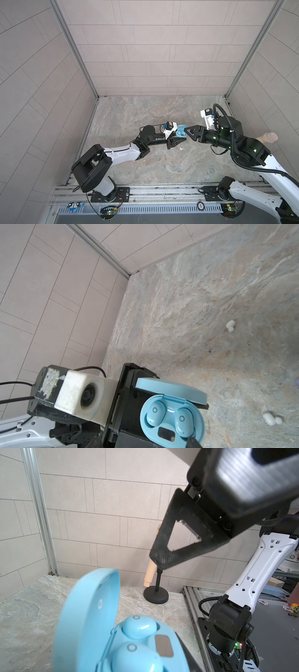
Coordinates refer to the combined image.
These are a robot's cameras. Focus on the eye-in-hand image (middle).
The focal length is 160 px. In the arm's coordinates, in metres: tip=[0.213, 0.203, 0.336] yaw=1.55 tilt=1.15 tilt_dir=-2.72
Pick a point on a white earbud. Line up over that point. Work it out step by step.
White earbud: at (230, 326)
Where the gripper would land: (255, 447)
Gap right in the image ≈ 0.028 m (measured parallel to the ground, though from here the point appears left of the landing spot)
Gap up in the image ≈ 0.251 m
Image right, in the arm's axes = (cos(yaw), sin(yaw)) = (cos(1.55), sin(1.55)) = (0.021, 1.000)
Image up, in the arm's axes = (-sin(yaw), cos(yaw)) = (-1.000, 0.021)
Move = gap right · image right + gap up · image up = 0.028 · (0.021, 1.000) + 0.251 · (-1.000, 0.021) = (-0.250, 0.033) m
New position = tip + move = (0.213, 0.203) + (-0.250, 0.033) = (-0.037, 0.236) m
Distance to move = √((-0.250)² + 0.033²) = 0.252 m
Lined up before moving (within 0.02 m)? 0.252 ≥ 0.02, so no
